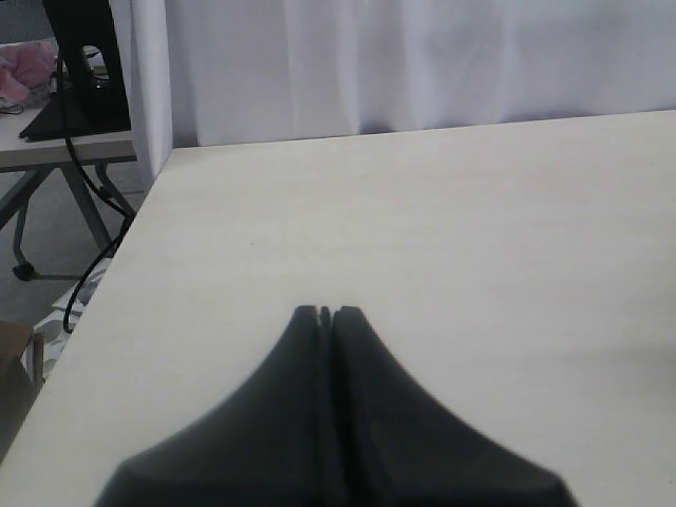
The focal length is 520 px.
Q1. need distance the surface at (94, 214) to the surface at (517, 402)
Give it in mm. Return JSON.
A1. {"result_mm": 1559}

Q2. Verify: the surface at (297, 372) has smaller depth from the camera than the surface at (582, 433). Return JSON.
A2. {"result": true}

Q3. How far away does the surface at (216, 345) sit from the point where this was shot? Give it in mm. Return JSON.
A3. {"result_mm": 389}

Q4. Which of the two, the surface at (94, 214) or the surface at (226, 303), is further from the camera? Return JSON.
A4. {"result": "surface at (94, 214)"}

Q5. Determine whether the surface at (517, 402) or the surface at (392, 440) is closer to the camera. Return JSON.
A5. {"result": "surface at (392, 440)"}

